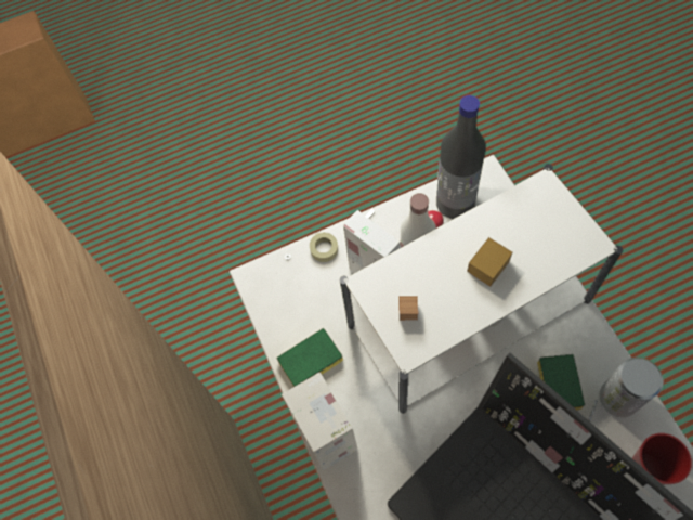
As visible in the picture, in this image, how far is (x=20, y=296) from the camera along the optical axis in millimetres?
728

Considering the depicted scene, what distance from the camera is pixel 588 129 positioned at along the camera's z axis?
2.487 m

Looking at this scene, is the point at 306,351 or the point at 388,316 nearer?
the point at 388,316

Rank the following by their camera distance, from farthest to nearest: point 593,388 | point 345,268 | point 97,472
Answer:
point 345,268 → point 593,388 → point 97,472

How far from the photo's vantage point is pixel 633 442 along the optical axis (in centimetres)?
116.5

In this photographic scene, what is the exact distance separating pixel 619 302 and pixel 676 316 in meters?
0.166

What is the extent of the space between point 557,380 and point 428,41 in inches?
71.76

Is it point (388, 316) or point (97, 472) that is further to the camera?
point (388, 316)

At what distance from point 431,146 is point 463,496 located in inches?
61.69

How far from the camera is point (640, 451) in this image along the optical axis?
3.505 ft

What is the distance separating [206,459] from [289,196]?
124.8cm

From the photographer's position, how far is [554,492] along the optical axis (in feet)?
3.700

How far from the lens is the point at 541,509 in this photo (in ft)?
3.671

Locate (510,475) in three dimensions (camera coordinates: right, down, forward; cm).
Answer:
(26.0, 34.1, 114.4)

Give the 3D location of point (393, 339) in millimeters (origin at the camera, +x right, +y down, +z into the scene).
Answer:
(69, 116, 1055)

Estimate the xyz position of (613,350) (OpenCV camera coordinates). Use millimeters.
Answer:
(456, 155, 1233)

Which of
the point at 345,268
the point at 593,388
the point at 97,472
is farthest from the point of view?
the point at 345,268

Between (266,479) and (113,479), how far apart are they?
1.361 meters

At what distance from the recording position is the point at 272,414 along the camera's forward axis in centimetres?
212.6

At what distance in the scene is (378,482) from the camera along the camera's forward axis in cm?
116.4

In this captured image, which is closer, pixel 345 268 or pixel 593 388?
pixel 593 388

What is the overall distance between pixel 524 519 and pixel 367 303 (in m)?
0.415

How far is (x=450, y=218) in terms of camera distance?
1.361 m
